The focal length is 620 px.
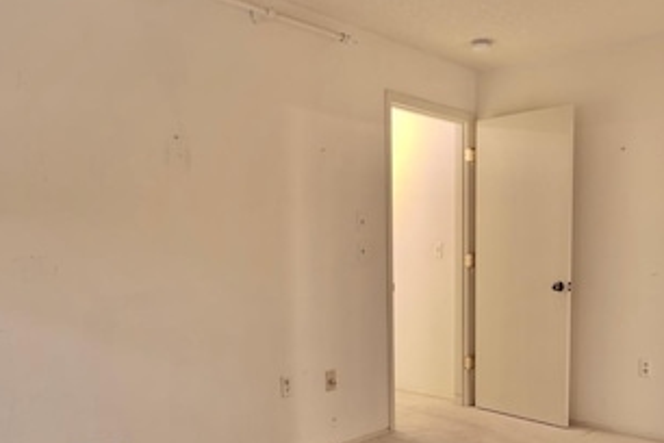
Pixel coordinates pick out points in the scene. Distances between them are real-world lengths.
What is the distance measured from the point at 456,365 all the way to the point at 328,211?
5.57ft

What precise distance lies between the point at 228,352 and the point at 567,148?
7.72ft

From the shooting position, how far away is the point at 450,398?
4.52 meters

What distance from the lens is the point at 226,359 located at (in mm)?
3121

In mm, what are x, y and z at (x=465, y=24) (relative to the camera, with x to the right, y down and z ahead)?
(764, -1076, 3545)

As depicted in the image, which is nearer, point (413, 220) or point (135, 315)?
point (135, 315)

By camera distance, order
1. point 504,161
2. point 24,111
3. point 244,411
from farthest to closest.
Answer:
point 504,161 → point 244,411 → point 24,111

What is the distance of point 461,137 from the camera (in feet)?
14.7

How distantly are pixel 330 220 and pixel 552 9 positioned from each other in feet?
5.31

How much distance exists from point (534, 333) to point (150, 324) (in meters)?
2.36

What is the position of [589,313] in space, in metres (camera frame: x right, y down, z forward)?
(1.67, 0.59, 3.77)

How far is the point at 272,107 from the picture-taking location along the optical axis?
3.38 m

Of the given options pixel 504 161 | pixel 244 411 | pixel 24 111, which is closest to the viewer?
pixel 24 111

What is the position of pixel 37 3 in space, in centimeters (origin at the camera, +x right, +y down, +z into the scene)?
(-107, -80, 274)

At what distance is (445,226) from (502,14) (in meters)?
1.69

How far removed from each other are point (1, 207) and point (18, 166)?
0.55 ft

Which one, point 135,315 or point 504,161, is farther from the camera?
point 504,161

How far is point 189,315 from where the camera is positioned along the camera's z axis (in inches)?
119

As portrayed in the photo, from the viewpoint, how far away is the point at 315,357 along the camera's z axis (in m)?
3.48

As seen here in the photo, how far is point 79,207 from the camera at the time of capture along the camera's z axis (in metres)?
2.76

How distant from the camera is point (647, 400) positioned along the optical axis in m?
3.44

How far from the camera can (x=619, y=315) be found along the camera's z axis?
360 cm

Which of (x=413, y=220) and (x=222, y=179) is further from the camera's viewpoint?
(x=413, y=220)
